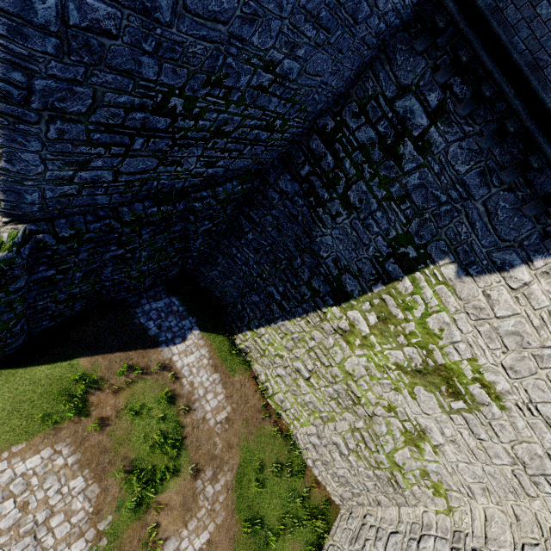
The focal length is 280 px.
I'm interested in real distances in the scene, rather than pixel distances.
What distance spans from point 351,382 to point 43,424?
1083cm

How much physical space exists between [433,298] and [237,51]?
8.49 meters

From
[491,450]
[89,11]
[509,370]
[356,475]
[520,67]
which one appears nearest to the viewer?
[89,11]

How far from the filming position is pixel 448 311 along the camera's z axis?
28.7 feet

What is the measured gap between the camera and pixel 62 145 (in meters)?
4.92

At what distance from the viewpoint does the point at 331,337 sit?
1156 cm

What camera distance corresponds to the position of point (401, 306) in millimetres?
9578

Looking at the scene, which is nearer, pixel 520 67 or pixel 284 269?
pixel 520 67

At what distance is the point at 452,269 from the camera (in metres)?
8.32

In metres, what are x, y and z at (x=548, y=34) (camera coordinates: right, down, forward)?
(5.53, -4.87, 5.57)

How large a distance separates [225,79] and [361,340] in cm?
958

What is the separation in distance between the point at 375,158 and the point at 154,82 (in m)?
6.49

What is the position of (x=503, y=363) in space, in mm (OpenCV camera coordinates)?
(6864, 2660, 8305)

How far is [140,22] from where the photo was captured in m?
3.86

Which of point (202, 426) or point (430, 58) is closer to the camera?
point (430, 58)

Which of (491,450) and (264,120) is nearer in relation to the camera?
(264,120)

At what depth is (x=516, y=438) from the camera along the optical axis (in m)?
8.74

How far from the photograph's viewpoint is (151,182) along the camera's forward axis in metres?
7.36

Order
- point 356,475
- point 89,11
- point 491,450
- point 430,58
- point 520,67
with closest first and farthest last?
1. point 89,11
2. point 520,67
3. point 430,58
4. point 491,450
5. point 356,475

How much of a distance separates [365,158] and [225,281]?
7.89m

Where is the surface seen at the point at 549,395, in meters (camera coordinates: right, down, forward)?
(7.83, 3.43, 7.87)

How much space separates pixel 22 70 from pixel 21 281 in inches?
198

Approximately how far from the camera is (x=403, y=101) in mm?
7734
